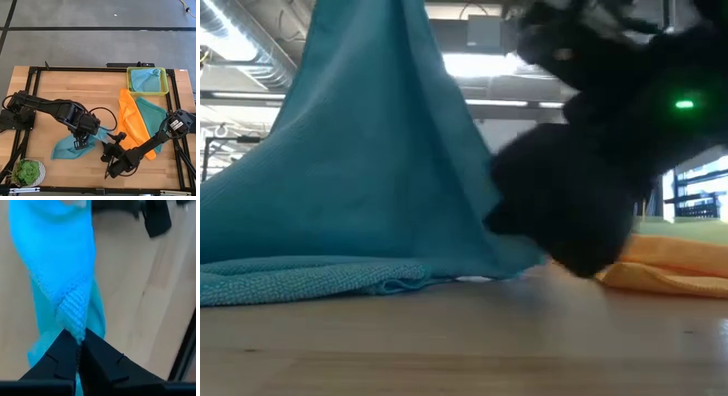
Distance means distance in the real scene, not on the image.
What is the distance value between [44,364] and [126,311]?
299 mm

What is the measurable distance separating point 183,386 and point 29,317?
30.8 centimetres

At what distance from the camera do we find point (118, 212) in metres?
0.33

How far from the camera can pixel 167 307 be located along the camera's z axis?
1.229 ft

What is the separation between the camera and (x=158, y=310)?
372mm

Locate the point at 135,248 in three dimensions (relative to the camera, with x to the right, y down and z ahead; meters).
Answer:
(0.053, -0.073, 0.344)

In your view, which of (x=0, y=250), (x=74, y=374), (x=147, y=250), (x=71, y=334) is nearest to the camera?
(x=74, y=374)

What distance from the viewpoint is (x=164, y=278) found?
1.197 feet

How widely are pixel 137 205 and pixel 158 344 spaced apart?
22.7 cm

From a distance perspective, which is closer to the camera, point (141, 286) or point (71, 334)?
point (71, 334)

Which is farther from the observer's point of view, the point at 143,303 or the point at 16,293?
the point at 143,303

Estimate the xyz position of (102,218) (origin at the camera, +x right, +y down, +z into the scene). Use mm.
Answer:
(6, -113, 324)

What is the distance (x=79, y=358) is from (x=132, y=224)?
0.29m

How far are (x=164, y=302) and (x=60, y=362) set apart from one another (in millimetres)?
325

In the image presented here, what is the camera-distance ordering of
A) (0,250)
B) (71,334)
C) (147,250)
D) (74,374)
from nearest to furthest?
(74,374) < (71,334) < (0,250) < (147,250)

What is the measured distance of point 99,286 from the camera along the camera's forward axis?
340 mm

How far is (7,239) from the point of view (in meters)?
0.29

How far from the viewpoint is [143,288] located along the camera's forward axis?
1.177ft

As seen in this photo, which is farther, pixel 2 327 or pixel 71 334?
pixel 2 327

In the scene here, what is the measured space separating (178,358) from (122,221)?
243mm

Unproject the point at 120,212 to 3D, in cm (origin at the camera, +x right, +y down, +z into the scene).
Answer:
(3.1, -12.2, 32.8)

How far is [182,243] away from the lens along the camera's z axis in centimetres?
36.0

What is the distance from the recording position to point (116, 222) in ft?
1.08
